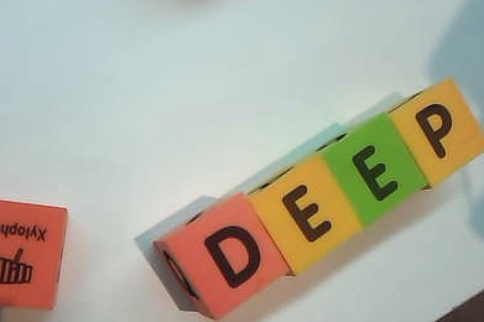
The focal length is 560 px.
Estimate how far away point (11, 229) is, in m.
0.272
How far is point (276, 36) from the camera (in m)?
0.371
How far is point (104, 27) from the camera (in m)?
0.343
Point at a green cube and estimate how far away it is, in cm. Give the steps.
Location: (371, 162)
Edge pixels: (351, 129), (396, 205)
Apparent size = sqrt((396 - 351)^2 + (205 - 129)^2) = 88 px
True size ≈ 5.1 cm
Depth = focal length * true size / apparent size = 560 * 5.1 / 88 = 32.5 cm
